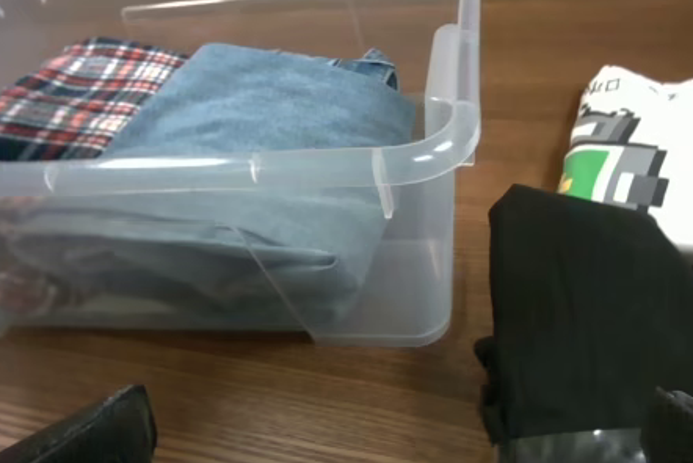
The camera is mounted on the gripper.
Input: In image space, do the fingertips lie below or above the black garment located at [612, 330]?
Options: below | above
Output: below
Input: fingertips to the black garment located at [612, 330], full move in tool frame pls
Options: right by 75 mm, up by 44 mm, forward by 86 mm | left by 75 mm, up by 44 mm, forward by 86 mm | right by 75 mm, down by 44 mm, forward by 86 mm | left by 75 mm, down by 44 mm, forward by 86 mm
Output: right by 75 mm, down by 44 mm, forward by 86 mm
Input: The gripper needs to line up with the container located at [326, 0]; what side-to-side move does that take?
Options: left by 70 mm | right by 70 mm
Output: left by 70 mm
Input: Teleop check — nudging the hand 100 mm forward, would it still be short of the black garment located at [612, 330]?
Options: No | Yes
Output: No
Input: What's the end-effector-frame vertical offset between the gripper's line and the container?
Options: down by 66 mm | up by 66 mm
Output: up by 66 mm
